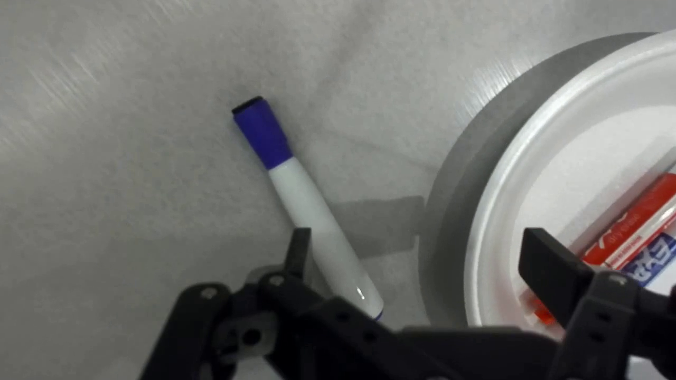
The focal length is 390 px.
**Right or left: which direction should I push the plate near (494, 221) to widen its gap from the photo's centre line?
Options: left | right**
right

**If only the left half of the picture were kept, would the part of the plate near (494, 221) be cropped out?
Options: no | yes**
yes

